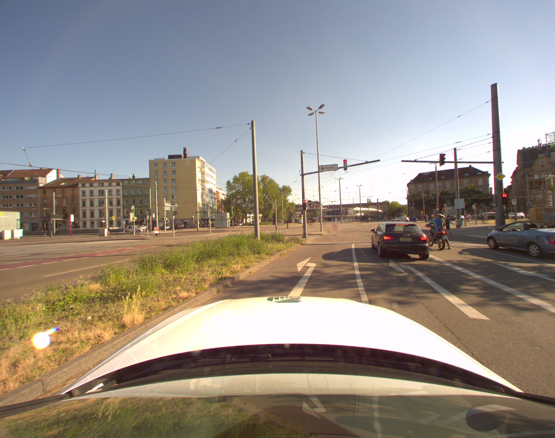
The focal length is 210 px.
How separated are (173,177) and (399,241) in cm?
7342

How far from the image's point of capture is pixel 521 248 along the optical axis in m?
8.61

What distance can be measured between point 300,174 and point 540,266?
13698 millimetres

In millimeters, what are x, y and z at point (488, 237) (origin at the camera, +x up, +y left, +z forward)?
(-971, -10569, 10595)

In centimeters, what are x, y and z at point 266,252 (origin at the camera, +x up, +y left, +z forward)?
(-150, 63, 906)

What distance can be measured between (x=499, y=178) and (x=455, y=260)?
12.3 meters

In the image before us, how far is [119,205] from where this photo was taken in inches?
2680

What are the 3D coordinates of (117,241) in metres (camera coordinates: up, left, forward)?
(-2.47, 17.41, 22.06)

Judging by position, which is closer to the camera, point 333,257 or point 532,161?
point 333,257

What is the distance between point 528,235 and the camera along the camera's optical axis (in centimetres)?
815

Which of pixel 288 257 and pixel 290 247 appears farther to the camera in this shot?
pixel 290 247

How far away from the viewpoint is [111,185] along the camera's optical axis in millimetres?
68165

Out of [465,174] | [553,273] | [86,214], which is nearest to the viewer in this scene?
[553,273]

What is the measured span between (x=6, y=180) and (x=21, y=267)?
104 m

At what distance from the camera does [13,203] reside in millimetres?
68395

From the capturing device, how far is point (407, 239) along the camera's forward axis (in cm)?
761

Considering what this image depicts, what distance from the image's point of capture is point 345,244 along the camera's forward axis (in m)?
12.5

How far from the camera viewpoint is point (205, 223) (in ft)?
246

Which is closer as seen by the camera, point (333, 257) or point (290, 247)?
point (333, 257)

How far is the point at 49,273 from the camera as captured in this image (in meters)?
7.11

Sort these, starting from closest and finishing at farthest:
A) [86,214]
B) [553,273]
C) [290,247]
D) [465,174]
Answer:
1. [553,273]
2. [290,247]
3. [86,214]
4. [465,174]

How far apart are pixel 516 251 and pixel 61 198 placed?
101934 millimetres

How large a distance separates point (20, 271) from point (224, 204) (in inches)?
2609
